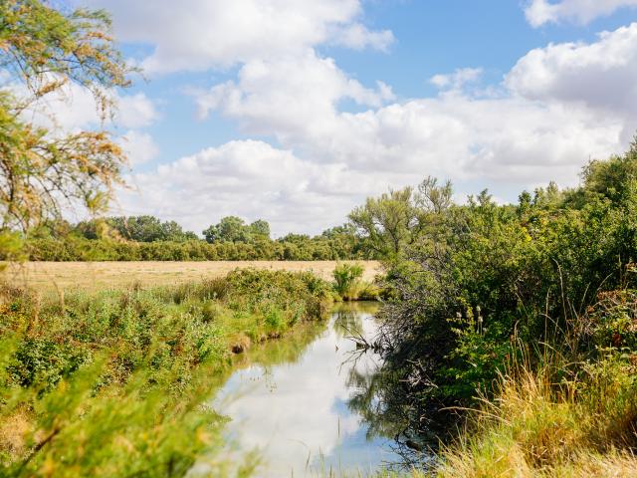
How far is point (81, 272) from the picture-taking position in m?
41.4

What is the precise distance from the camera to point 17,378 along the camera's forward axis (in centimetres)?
991

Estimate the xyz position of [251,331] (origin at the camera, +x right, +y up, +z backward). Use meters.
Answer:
(-2.33, -3.19, -19.17)

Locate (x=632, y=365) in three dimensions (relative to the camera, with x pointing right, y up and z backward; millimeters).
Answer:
(3048, -1232, -5375)

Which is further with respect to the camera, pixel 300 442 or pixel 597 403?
pixel 300 442

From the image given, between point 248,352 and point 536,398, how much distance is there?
13417 mm

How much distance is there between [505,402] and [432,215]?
33.6m

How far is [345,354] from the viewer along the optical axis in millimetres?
17922

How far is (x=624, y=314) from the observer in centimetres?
563

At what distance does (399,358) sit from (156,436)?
1054 centimetres

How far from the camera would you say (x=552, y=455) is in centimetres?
479

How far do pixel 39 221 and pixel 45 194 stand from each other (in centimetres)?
41

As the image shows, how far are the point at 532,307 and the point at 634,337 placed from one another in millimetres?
2454

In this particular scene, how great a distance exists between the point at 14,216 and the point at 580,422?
18.2 ft

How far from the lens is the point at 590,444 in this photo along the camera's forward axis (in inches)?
189

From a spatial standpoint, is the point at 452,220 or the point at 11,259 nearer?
the point at 11,259

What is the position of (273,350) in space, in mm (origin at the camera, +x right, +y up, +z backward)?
(-1533, -3757, -18750)

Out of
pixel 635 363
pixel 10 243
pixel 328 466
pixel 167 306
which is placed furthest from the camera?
pixel 167 306

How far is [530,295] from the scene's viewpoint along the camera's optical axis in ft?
30.4

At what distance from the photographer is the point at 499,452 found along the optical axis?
15.7ft

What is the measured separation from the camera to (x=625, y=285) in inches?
272

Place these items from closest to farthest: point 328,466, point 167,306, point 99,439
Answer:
point 99,439, point 328,466, point 167,306

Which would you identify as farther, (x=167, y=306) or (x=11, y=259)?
(x=167, y=306)
